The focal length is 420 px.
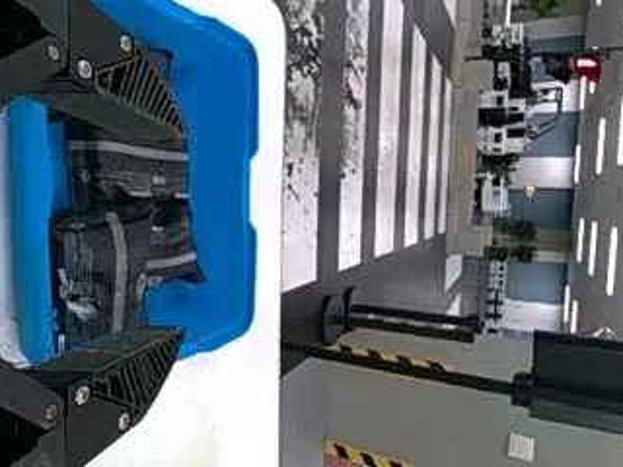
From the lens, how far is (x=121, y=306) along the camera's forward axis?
1.135 ft

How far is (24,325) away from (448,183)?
263.70 inches

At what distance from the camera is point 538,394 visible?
146.7cm

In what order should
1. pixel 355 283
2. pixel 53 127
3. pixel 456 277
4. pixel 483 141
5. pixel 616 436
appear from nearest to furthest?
pixel 53 127 → pixel 616 436 → pixel 355 283 → pixel 456 277 → pixel 483 141

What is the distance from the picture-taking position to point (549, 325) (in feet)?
34.76

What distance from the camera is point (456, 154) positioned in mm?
6784

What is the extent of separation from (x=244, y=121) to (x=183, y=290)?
20.1cm

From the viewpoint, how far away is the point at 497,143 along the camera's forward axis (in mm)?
8700

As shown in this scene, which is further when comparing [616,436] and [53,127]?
[616,436]

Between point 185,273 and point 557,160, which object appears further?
point 557,160

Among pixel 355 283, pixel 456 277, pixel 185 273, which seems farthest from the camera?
pixel 456 277

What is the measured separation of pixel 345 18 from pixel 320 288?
67.16 inches

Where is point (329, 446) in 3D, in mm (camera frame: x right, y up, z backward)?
(122, -1387, -2728)

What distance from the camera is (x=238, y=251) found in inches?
18.66

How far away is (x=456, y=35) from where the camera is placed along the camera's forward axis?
605.2cm

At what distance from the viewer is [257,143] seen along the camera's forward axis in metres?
0.47

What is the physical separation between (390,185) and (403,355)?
164.1 cm

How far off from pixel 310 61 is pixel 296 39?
17.3 cm

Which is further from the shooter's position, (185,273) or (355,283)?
(355,283)

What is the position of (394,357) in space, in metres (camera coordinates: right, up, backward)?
(0.506, -0.755, -2.550)

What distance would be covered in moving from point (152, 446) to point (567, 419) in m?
1.63

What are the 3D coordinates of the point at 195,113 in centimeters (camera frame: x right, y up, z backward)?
(-12.7, 13.3, -46.9)

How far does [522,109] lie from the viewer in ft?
28.21
